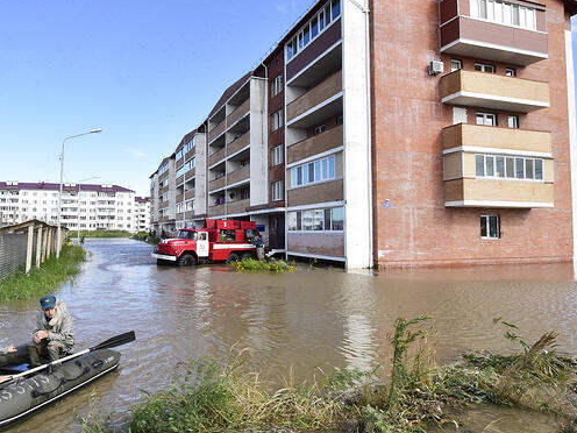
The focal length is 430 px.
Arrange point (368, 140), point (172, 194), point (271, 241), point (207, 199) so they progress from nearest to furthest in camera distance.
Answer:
point (368, 140) < point (271, 241) < point (207, 199) < point (172, 194)

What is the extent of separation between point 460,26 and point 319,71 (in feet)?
23.9

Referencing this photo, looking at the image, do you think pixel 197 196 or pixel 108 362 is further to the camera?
pixel 197 196

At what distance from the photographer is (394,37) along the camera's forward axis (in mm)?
20935

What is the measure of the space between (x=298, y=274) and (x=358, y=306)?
781 cm

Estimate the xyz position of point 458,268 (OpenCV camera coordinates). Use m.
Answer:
(7.84, 2.42, 20.88)

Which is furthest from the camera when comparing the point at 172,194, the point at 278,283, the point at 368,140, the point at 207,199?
the point at 172,194

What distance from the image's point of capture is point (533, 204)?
22.0 meters

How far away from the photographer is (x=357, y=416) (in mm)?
4381

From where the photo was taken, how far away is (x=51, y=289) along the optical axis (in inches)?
509

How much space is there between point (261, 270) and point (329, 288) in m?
5.94

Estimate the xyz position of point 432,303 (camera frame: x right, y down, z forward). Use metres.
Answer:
(3.72, 2.28, 11.70)

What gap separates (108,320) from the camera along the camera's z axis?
363 inches

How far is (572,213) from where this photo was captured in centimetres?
2468

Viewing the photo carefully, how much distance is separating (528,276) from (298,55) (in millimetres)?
16281

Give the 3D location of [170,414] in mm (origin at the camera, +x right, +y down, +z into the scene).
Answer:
(-1172, 1960, 4135)

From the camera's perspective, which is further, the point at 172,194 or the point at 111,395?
the point at 172,194

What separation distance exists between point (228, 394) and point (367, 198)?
1655 centimetres

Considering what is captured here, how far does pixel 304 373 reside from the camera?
608cm

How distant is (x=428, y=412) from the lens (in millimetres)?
4442

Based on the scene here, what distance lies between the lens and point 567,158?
2485 cm

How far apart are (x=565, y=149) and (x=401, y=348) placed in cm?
2502

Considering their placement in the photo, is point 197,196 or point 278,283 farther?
point 197,196
